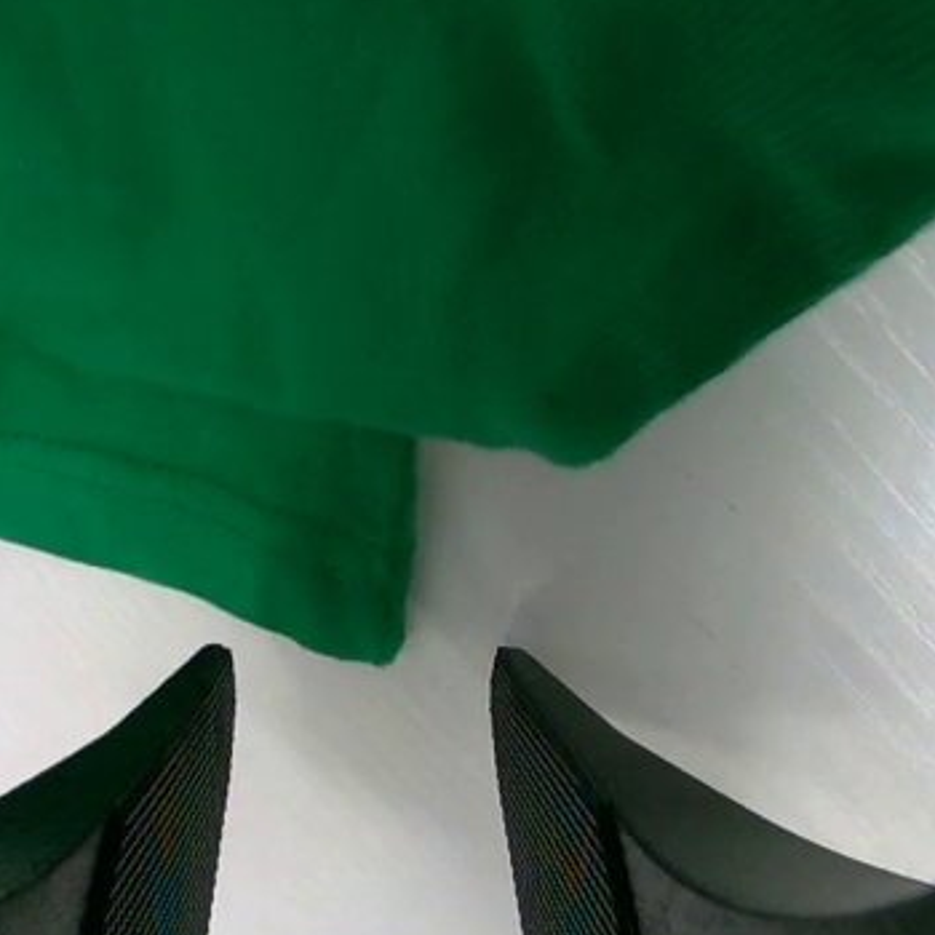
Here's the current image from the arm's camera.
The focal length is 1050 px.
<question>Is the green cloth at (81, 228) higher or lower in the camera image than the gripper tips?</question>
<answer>Higher</answer>
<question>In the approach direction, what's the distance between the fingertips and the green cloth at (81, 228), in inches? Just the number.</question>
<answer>1.4</answer>
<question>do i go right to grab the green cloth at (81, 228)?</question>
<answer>No</answer>
